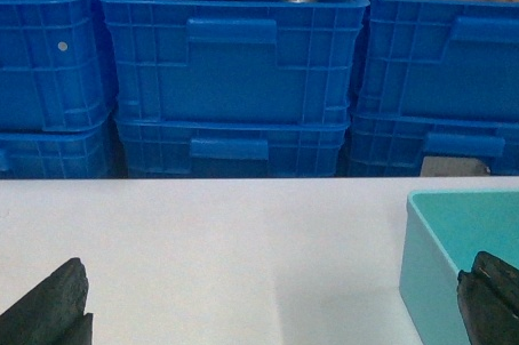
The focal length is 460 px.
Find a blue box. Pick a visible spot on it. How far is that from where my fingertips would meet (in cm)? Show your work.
Where the fingertips would meet: pixel (279, 266), depth ≈ 10.0 cm
Blue box: pixel (255, 59), depth ≈ 56.0 cm
Ahead = object depth - fingertip depth = 56.0 - 10.0 = 46.0 cm
Right of the fingertips ≈ 1.1 cm
Down from the fingertips ≈ -14.6 cm
Straight-line distance = √(ahead² + right² + down²) = √(46.0² + 1.1² + (-14.6)²) = 48.3 cm
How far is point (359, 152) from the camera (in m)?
0.67
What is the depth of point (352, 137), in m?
0.66
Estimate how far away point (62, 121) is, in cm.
56.4
